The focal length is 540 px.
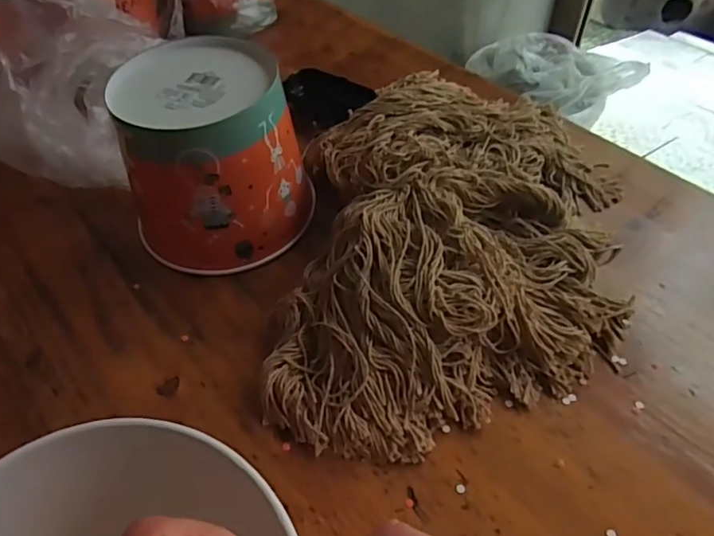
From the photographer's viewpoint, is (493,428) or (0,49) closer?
(493,428)

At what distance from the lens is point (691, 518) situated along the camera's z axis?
0.328 meters

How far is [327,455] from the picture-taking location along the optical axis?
1.163 feet

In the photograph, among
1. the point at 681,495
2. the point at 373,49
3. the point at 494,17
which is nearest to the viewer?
the point at 681,495

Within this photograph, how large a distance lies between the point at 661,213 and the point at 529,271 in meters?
0.161

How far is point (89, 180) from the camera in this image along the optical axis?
1.597ft

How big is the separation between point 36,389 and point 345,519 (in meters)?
0.242

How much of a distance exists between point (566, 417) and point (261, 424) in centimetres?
20.4

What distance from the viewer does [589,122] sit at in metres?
1.077

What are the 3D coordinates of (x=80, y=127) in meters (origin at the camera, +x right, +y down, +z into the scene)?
(-0.251, -0.127, 0.477)

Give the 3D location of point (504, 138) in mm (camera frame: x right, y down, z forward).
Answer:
(128, -113, 482)

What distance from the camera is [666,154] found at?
163.4cm

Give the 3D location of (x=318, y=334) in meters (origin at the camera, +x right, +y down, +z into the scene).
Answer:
(-0.028, 0.047, 0.384)

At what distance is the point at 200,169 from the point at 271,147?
5.7 cm

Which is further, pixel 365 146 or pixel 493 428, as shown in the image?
pixel 365 146

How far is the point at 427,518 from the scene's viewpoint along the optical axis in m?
0.331

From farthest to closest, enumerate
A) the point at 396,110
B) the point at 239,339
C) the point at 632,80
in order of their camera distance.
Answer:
the point at 632,80 → the point at 396,110 → the point at 239,339

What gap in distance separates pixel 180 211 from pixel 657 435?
0.365 metres

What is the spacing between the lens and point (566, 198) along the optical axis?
0.488 m

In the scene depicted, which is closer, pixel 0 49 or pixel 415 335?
pixel 415 335

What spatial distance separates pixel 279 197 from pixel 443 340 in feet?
0.574

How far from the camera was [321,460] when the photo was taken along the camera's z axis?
35.3 cm

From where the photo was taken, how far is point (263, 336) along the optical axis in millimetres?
408
